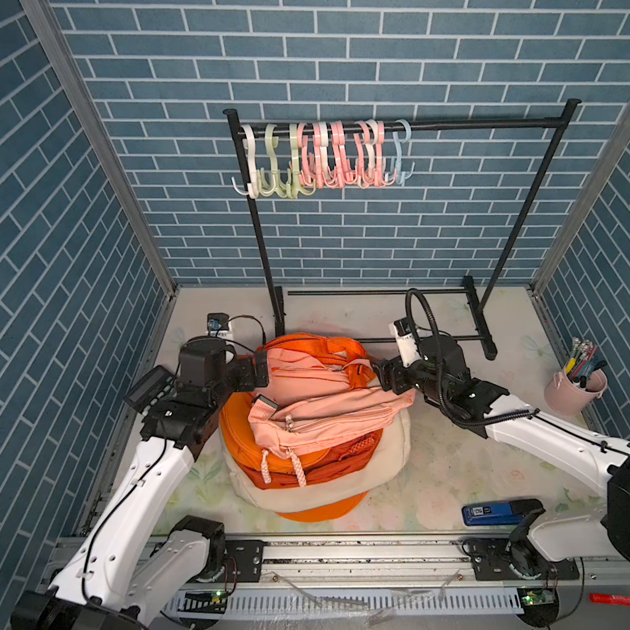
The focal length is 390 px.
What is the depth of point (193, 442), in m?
0.522
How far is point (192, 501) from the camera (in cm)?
82.9
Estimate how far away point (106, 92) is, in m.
0.830
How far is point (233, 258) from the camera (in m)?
1.185
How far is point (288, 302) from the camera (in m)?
1.208
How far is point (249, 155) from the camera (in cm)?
71.3
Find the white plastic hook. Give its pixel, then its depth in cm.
(251, 191), 72.3 cm
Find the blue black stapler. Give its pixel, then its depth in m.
(495, 511), 0.774 m
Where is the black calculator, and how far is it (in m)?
(156, 394), 0.964 m
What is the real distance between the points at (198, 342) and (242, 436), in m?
0.205
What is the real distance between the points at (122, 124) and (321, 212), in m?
0.501
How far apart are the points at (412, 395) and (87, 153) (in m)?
0.893
